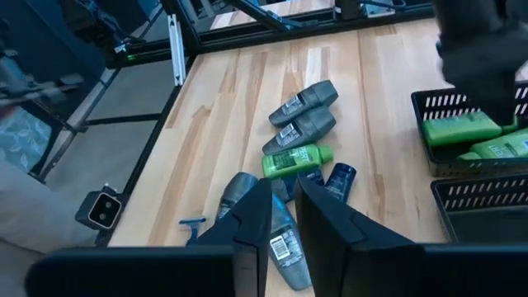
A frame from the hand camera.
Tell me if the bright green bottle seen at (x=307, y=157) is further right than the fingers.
yep
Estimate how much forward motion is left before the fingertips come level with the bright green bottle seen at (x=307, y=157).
Approx. 24.0 cm.
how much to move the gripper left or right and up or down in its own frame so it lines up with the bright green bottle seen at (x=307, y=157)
Right 4.9 cm / down 8.4 cm.
